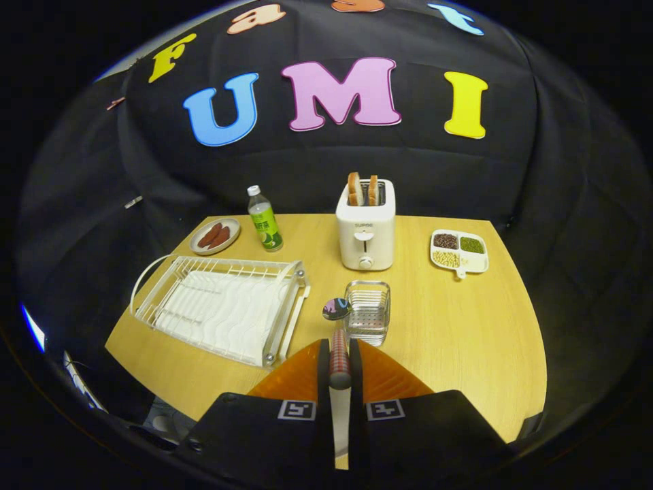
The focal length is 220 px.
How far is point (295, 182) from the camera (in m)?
0.729
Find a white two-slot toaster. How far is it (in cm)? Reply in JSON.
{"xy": [366, 222], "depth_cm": 41.7}
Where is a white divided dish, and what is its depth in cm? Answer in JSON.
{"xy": [471, 260], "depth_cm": 46.9}
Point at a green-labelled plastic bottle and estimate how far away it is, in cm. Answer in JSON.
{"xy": [260, 205], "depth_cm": 50.5}
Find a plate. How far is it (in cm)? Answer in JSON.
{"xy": [230, 222], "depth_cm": 71.0}
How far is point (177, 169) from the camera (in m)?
0.682
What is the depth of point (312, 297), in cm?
45.9
